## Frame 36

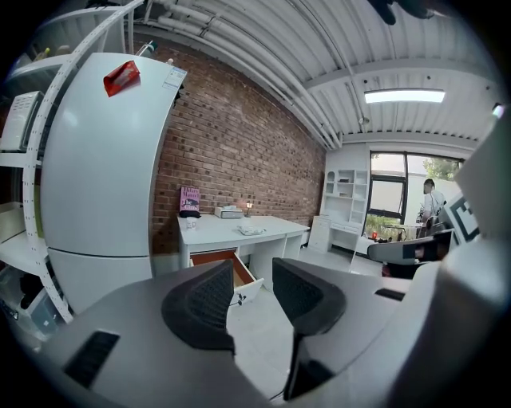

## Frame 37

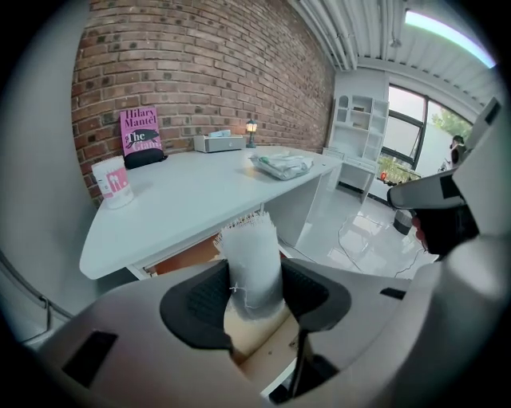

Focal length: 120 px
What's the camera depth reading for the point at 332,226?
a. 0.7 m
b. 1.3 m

b

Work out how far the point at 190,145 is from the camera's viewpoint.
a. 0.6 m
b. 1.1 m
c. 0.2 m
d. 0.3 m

a

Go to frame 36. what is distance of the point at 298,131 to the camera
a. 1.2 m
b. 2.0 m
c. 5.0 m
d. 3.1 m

b

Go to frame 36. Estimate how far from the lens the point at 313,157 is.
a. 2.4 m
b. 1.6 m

a

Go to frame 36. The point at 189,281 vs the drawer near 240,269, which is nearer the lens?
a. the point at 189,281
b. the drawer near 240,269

a

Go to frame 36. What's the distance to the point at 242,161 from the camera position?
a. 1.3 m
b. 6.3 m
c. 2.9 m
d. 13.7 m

a

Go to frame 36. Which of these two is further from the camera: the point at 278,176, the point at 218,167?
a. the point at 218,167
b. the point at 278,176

b

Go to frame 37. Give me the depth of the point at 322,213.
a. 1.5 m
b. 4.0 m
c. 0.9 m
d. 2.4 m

a

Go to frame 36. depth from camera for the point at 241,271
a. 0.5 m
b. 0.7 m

b

